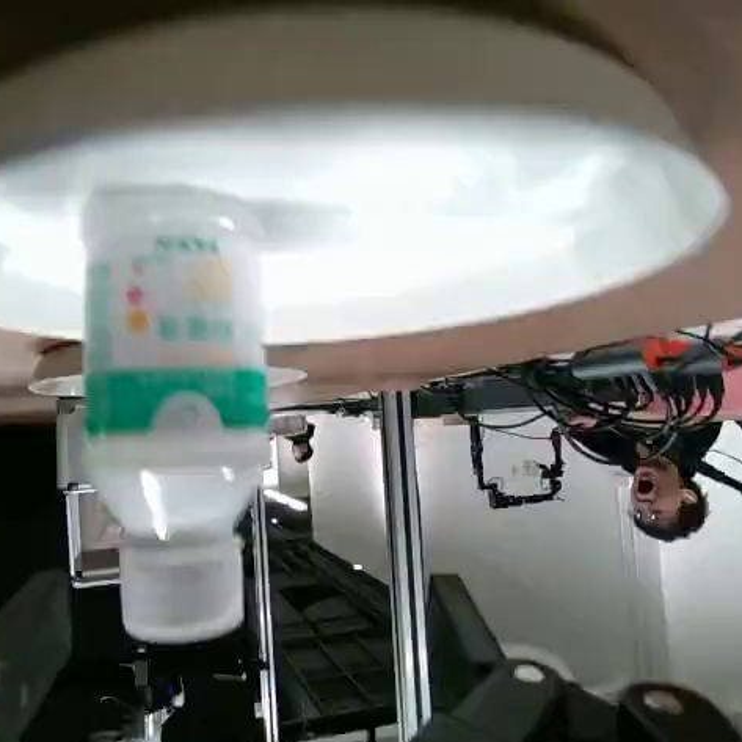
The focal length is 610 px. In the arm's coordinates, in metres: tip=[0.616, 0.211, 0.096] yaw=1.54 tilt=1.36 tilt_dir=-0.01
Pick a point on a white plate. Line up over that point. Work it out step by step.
White plate: at (441, 168)
Spot straight below the gripper: (250, 554)
Gap right in the picture ≈ 0.051 m
Gap up in the picture ≈ 0.034 m
Picture right, in the arm's axes = (cos(yaw), sin(yaw)) = (cos(1.54), sin(1.54)) = (0.031, 1.000)
Picture up, in the arm's axes = (-sin(yaw), cos(yaw)) = (-1.000, 0.031)
Move = gap right × picture right + gap up × picture up = 0.051 × (0.031, 1.000) + 0.034 × (-1.000, 0.031) = (-0.032, 0.052) m
New position = tip + move = (0.616, 0.211) + (-0.032, 0.052) = (0.584, 0.263) m
Distance to move = √((-0.032)² + 0.052²) = 0.061 m
Lined up before the move (within 0.02 m)? 0.061 ≥ 0.02, so no
